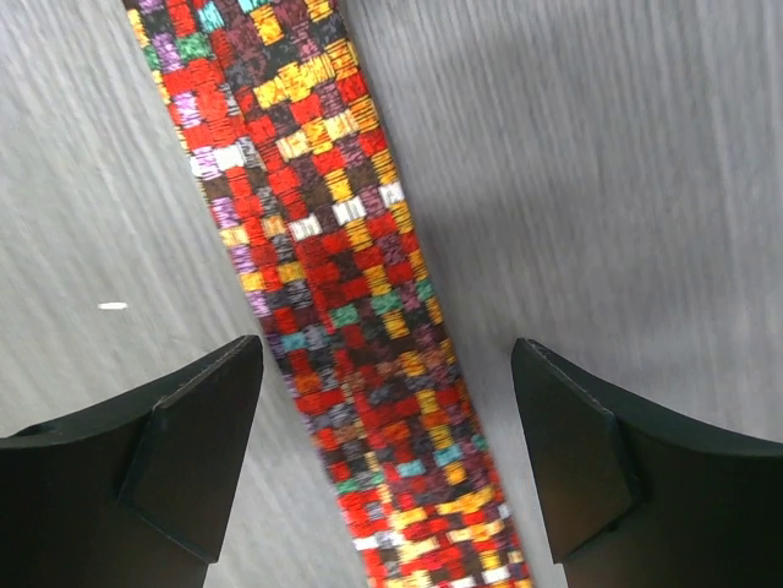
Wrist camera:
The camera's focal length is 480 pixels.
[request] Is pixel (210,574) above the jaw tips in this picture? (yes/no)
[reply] No
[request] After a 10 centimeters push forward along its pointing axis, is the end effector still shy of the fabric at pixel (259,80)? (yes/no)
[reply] No
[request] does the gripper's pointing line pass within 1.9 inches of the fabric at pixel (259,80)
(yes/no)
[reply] No
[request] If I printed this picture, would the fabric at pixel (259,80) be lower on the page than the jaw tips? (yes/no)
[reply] No
